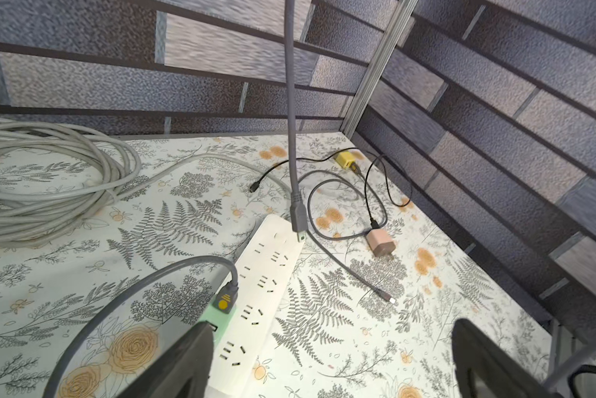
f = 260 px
Quick one: lateral offset from the jaws to the white power strip @ (266, 262)?
left 8.5 cm

Compute the distance along the gripper's forward axis from the finger tips to the white power strip @ (266, 262).
21.3 cm

